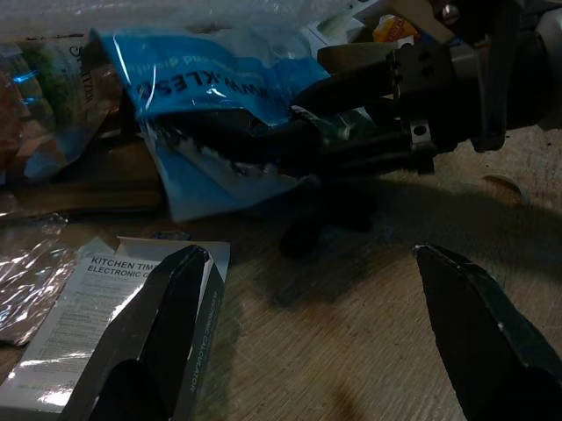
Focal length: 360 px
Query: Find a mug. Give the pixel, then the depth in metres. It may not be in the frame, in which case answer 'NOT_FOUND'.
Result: NOT_FOUND
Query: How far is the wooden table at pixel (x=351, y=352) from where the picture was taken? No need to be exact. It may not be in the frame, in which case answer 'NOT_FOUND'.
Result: Looks like 0.15 m.
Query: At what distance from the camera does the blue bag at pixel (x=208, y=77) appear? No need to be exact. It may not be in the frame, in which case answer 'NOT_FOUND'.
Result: Roughly 0.18 m.
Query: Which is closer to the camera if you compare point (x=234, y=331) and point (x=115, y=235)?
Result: Closer: point (x=234, y=331)
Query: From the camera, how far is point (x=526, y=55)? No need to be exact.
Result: About 0.16 m.
